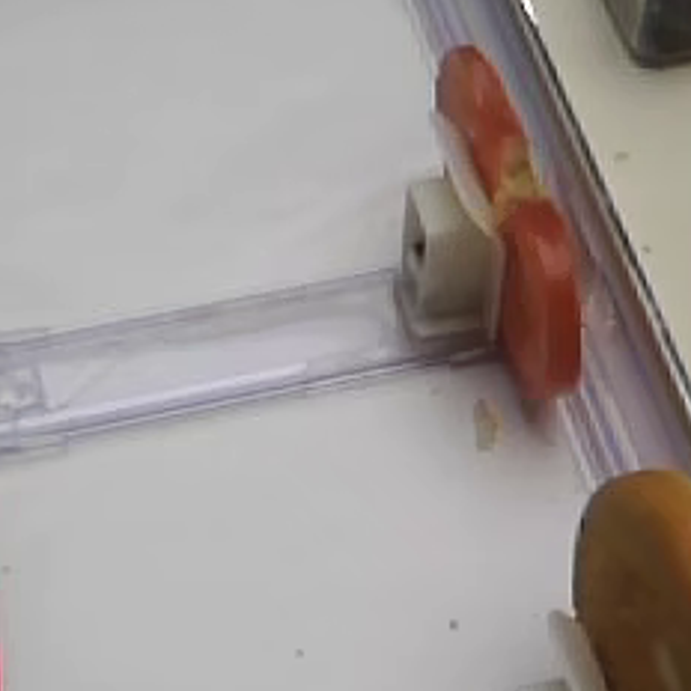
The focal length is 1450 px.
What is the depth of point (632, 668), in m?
0.283
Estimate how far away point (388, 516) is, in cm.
37.1
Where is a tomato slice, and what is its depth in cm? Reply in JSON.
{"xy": [540, 314], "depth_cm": 34.0}
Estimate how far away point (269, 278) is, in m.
0.410
